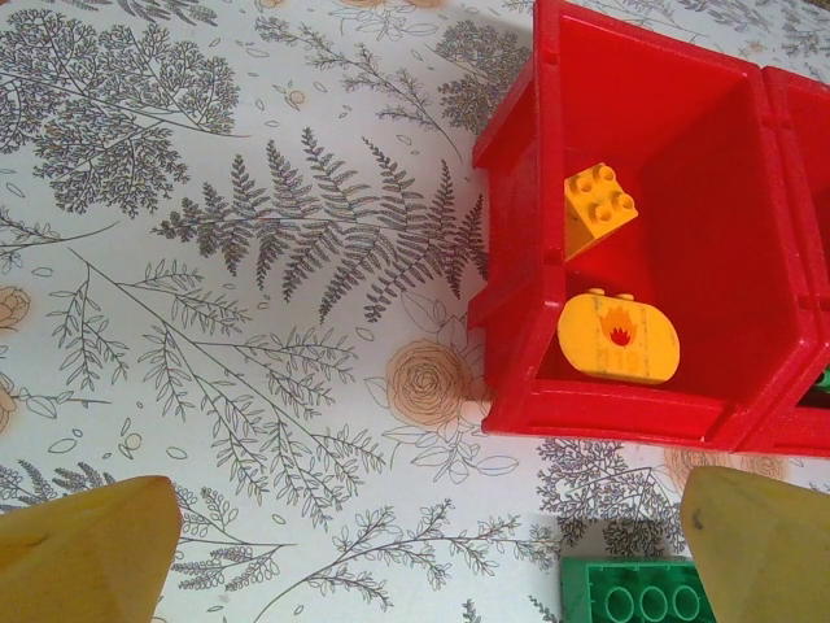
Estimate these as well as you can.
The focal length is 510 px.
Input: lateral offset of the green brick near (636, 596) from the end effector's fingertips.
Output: 8.7 cm to the right, approximately.
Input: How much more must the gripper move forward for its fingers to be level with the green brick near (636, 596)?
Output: Around 6.5 cm forward.
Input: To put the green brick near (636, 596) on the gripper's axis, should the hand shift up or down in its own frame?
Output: You'd move down.
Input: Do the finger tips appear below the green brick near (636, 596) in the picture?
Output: No.
